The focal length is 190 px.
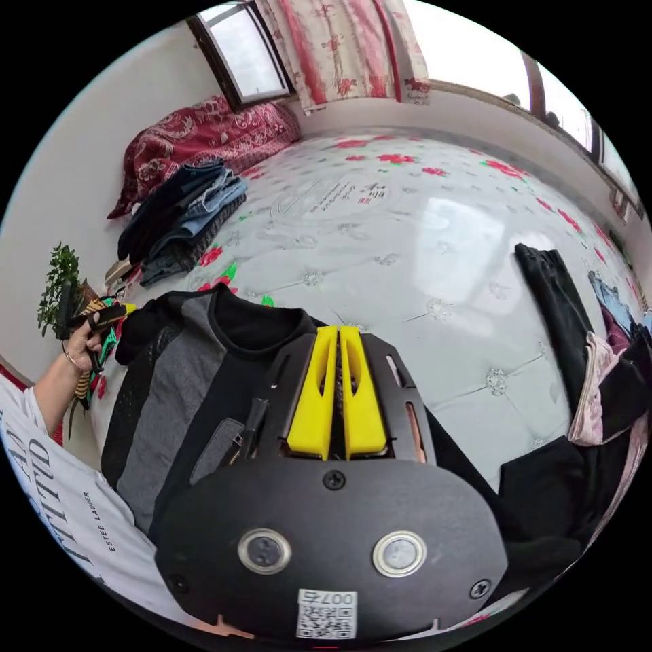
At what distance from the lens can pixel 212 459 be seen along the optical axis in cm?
18.3

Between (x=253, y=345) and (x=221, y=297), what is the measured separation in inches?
5.55

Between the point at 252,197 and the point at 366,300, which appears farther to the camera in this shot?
the point at 252,197

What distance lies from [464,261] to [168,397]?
0.529 metres

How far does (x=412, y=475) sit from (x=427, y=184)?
60.8 centimetres

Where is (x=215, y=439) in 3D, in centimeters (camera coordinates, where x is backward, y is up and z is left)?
(-19.6, -13.4, 14.2)

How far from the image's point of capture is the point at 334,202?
0.399 metres

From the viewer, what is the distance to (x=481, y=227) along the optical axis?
0.922 ft

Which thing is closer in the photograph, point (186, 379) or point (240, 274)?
point (186, 379)

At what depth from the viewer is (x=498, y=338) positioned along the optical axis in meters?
0.191

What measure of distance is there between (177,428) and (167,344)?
15.6 cm

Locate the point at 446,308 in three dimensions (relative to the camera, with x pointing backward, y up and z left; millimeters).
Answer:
(-225, 33, -158)

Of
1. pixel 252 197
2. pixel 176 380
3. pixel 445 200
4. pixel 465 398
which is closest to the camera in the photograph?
pixel 465 398

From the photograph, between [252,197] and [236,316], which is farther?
[252,197]

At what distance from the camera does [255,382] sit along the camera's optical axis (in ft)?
0.729

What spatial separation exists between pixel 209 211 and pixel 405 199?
463 millimetres

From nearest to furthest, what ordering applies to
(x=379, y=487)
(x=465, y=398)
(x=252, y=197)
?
(x=379, y=487), (x=465, y=398), (x=252, y=197)

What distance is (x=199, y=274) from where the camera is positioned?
1.277 feet

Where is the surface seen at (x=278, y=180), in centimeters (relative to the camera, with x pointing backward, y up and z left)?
(-57.1, 57.3, 18.7)

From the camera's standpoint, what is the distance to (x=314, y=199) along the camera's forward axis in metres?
0.426

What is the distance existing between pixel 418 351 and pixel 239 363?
22.7 cm

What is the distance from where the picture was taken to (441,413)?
0.569 ft

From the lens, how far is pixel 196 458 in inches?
7.37
